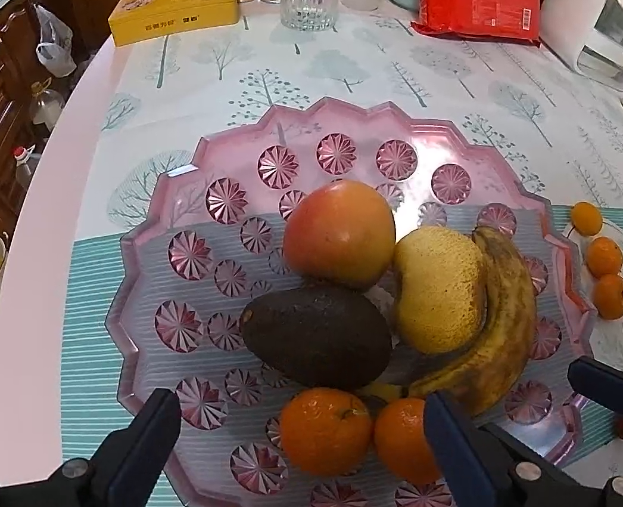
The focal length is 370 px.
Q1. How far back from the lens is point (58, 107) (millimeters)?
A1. 1197

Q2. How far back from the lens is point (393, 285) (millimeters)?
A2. 204

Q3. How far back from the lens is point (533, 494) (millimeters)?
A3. 56

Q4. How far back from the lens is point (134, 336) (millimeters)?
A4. 159

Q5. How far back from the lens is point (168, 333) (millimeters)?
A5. 175

